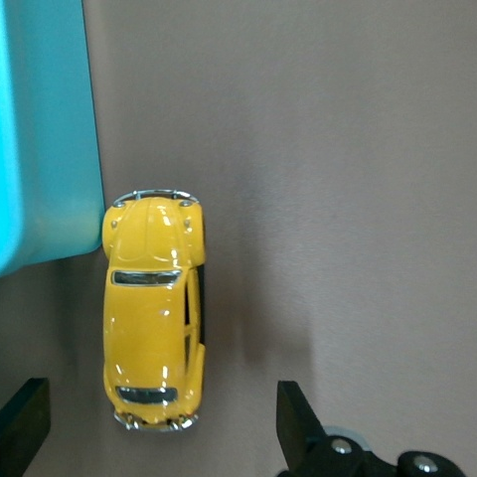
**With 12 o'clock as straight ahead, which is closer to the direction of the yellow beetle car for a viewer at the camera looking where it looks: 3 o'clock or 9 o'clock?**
9 o'clock

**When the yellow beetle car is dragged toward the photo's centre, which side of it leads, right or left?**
right

